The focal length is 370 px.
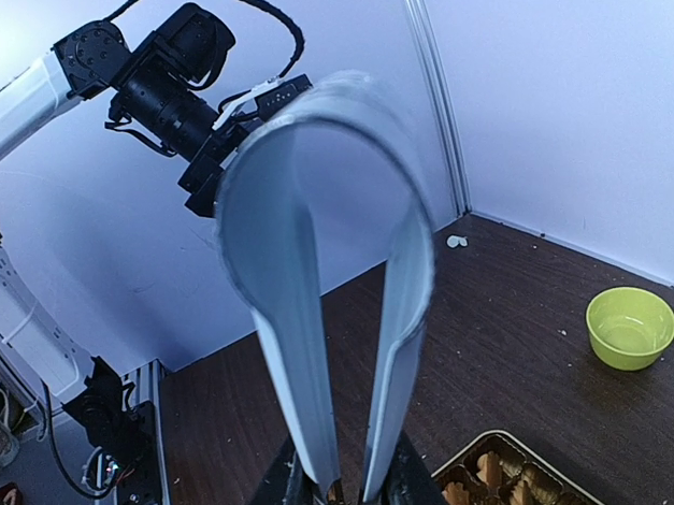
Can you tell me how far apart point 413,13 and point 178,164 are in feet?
1.730

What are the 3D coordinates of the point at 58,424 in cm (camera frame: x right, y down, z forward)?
(-52.8, 32.6, 49.7)

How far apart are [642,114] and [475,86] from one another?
12.76 inches

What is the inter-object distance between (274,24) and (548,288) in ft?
1.985

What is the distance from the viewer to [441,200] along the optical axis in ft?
2.550

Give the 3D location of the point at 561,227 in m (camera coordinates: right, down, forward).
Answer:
(0.402, -0.045, 0.567)

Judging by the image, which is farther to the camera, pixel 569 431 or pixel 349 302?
pixel 349 302

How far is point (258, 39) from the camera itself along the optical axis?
0.521 meters

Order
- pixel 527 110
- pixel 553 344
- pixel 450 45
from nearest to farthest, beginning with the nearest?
pixel 553 344
pixel 527 110
pixel 450 45

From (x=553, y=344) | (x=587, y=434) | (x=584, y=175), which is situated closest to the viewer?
(x=587, y=434)

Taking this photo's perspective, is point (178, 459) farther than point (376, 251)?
No

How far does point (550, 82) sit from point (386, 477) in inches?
23.23

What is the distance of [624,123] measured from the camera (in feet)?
1.224

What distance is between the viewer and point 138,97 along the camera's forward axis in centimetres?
28.7

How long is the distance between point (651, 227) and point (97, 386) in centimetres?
77.8

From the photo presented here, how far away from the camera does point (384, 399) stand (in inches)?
2.26

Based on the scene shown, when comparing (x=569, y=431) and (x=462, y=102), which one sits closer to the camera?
(x=569, y=431)

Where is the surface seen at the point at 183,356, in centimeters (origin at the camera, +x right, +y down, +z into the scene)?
(-29.6, 19.9, 64.1)

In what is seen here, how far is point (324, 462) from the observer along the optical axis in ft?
0.210

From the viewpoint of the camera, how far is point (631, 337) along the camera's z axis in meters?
0.330

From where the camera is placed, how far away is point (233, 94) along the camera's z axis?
536mm

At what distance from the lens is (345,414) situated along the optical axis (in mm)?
409

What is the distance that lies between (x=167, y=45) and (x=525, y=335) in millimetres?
524
